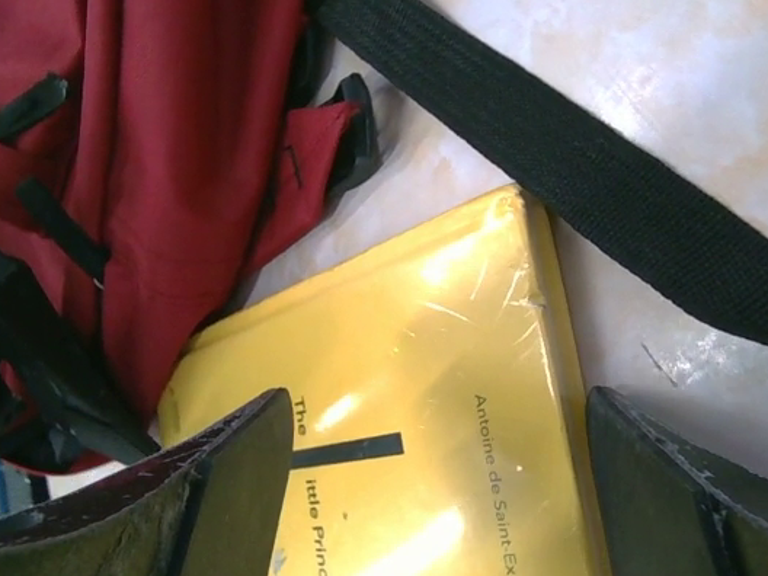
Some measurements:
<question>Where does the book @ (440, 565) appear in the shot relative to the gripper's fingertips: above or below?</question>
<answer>Below.</answer>
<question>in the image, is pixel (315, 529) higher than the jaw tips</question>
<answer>No.</answer>
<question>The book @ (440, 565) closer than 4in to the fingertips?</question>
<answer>Yes.</answer>
